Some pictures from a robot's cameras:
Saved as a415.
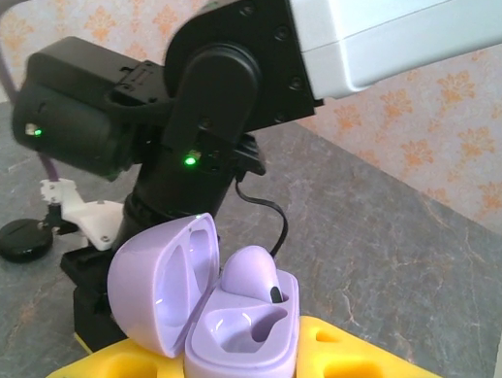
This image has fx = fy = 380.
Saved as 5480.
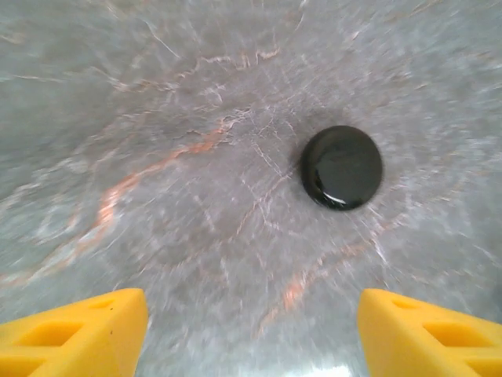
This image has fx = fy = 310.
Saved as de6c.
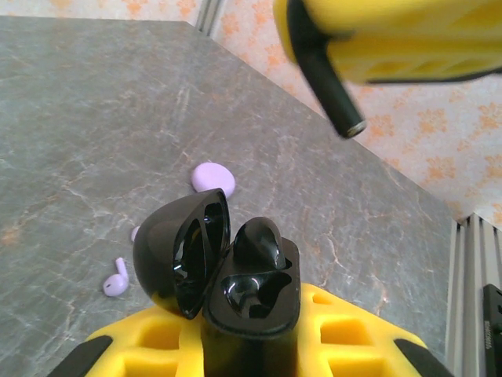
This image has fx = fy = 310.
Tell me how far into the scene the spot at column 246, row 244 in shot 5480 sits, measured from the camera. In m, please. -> 0.18 m
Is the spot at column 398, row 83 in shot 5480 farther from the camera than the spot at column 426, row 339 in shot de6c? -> no
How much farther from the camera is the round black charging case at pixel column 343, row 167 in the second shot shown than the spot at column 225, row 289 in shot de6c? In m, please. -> 0.10 m
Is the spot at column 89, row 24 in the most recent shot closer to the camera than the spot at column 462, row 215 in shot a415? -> yes
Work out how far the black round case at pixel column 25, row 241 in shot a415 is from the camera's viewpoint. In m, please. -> 0.35 m
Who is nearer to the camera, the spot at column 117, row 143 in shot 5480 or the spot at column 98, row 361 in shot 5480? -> the spot at column 98, row 361 in shot 5480
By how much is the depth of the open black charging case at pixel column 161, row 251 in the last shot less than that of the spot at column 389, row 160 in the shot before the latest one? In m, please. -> 0.14 m
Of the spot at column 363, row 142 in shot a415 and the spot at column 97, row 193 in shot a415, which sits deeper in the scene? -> the spot at column 363, row 142 in shot a415
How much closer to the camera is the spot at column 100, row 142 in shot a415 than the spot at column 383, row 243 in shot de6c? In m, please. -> 0.21 m
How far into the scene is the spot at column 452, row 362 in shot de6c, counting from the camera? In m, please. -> 0.32 m
